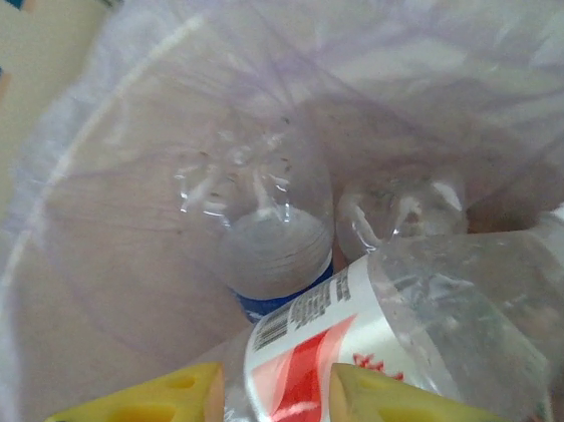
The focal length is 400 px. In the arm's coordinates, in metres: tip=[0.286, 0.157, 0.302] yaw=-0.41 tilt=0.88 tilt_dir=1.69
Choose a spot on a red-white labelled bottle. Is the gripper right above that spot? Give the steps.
Red-white labelled bottle: pixel (373, 340)
Where the gripper would land: (314, 376)
Offset right in the picture ≈ 0.018 m
Offset up in the picture ≈ 0.010 m
Picture right, in the arm's axes = (cos(yaw), sin(yaw)) = (cos(-0.41), sin(-0.41)) = (0.917, -0.399)
Picture up, in the arm's axes = (-sin(yaw), cos(yaw)) = (0.399, 0.917)
Move = offset right × picture right + offset up × picture up = 0.018 × (0.917, -0.399) + 0.010 × (0.399, 0.917) = (0.020, 0.002) m
Goal = tip + move = (0.286, 0.157) + (0.020, 0.002) = (0.306, 0.159) m
Distance to move = √(0.020² + 0.002²) = 0.02010 m
Lined up (within 0.02 m)? 0.02010 ≥ 0.02, so no
